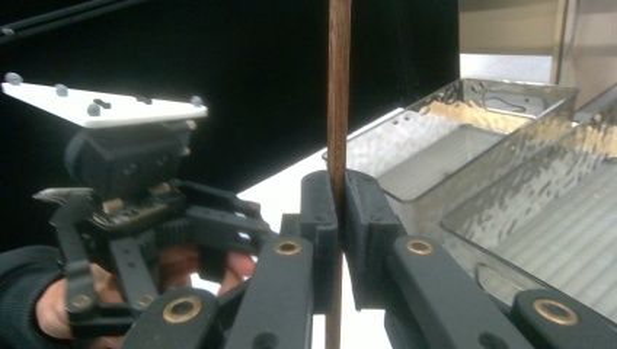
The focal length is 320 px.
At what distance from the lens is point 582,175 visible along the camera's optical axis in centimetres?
33.0

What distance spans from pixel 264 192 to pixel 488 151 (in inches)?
12.55

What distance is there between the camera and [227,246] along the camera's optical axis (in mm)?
184

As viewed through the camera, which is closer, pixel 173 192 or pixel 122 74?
pixel 173 192

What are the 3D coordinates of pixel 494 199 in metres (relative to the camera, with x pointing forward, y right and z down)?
(0.266, 0.157, 0.021)

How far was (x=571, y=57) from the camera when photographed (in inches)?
56.06

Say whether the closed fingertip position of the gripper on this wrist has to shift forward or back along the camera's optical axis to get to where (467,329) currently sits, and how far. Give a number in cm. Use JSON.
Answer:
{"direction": "back", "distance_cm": 6.6}

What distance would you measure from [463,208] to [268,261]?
229mm

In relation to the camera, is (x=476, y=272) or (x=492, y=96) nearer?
(x=476, y=272)

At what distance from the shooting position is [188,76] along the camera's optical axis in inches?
24.83

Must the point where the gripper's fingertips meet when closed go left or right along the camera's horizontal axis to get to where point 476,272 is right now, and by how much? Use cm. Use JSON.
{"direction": "right", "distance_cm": 11.3}

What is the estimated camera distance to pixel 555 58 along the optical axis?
57.02 inches

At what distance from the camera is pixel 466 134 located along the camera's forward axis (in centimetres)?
47.6

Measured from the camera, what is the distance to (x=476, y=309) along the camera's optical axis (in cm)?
5.0

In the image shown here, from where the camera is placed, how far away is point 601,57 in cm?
136.2

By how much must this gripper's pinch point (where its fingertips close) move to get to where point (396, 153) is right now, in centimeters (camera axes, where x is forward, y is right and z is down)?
(34.2, 11.8, -3.7)

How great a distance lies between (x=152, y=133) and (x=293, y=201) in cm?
29.4

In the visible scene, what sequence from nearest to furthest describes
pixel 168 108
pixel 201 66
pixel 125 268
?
pixel 125 268 < pixel 168 108 < pixel 201 66

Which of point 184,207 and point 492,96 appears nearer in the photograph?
point 184,207

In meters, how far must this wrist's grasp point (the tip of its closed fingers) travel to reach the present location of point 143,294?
0.09

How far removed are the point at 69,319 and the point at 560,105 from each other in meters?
0.44

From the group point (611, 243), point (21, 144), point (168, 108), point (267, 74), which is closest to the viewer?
point (168, 108)

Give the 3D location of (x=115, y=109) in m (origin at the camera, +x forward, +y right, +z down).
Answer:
(0.166, -0.102, -0.034)

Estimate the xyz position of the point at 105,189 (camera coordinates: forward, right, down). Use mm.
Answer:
(160, -103, 8)

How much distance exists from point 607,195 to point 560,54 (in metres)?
1.52

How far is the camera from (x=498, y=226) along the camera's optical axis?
0.28 meters

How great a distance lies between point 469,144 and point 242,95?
1.541 ft
